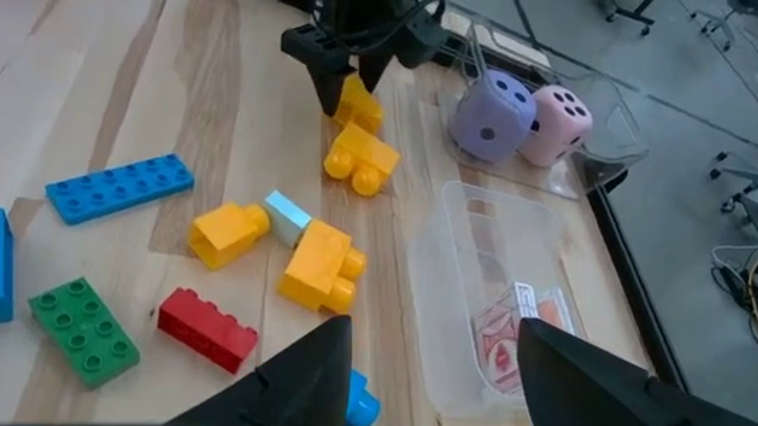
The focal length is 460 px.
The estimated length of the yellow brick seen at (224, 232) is 62 mm.
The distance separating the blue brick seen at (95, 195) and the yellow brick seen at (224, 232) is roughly 95 mm.
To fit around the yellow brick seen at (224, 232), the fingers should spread 37 mm.
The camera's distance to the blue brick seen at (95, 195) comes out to 333 mm.
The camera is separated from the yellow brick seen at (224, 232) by 343 mm.
